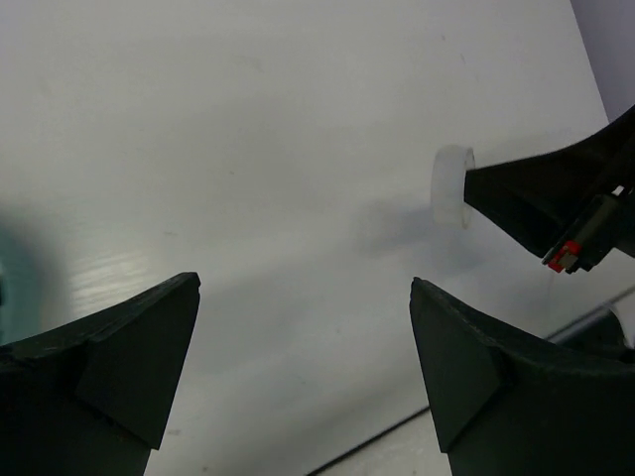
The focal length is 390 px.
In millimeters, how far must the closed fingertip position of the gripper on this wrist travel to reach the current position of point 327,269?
232

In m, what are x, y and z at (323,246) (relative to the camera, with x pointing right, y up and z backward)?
(0.006, -0.005, -0.383)

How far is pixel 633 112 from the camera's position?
0.19 meters

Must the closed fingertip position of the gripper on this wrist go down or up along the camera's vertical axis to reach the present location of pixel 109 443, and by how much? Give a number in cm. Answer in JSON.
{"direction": "down", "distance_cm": 3.0}

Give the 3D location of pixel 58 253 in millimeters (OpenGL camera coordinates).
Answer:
(-198, -9, -294)

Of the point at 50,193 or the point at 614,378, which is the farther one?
the point at 50,193

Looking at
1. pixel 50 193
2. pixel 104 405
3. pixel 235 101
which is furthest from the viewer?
pixel 235 101

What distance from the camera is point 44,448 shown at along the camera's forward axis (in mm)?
69

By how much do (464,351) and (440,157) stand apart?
19.0 cm

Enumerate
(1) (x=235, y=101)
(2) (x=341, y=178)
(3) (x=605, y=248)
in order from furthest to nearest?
(2) (x=341, y=178), (1) (x=235, y=101), (3) (x=605, y=248)

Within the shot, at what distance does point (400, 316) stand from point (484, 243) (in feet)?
0.49

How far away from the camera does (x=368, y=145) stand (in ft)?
1.38

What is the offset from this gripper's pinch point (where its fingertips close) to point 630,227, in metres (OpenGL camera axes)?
(0.164, 0.024, -0.045)

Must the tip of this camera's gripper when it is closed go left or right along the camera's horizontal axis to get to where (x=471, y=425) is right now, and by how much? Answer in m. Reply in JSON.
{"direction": "right", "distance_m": 0.042}

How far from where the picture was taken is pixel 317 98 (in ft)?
1.32

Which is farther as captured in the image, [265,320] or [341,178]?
[341,178]

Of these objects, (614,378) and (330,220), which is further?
(330,220)

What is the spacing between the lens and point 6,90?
0.29 meters

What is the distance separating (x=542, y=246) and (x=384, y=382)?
8.49 inches

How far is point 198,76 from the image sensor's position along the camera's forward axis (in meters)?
0.36

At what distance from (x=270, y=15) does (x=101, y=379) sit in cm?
40.6

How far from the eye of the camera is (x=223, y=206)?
0.35m

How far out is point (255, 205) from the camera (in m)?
0.36

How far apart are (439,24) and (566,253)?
39.4 cm

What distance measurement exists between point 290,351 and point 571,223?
243mm

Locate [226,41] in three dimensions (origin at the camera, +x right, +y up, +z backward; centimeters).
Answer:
(-8.7, 19.3, -37.2)

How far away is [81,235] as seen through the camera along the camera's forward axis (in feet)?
0.99
